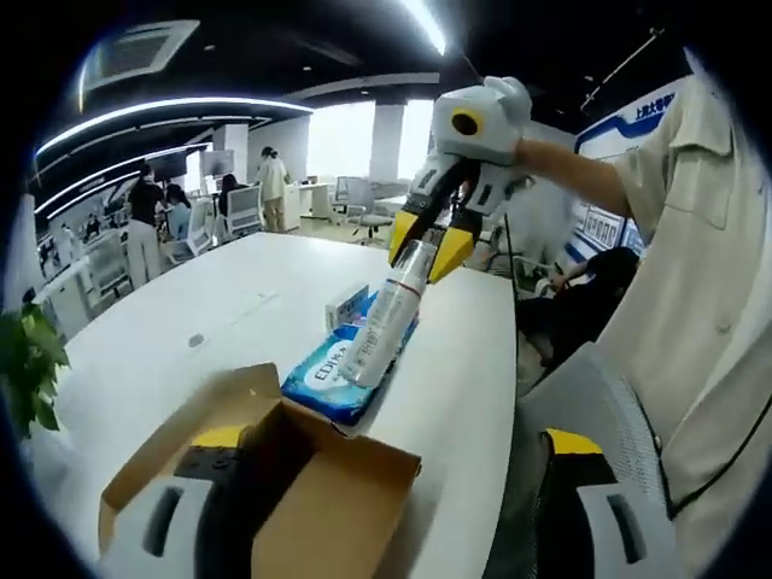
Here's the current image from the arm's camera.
the white bottle width (real) (inches):
1.2
the white bottle overall length (inches):
4.7
the box at (331, 525) camera depth (inches):
7.6
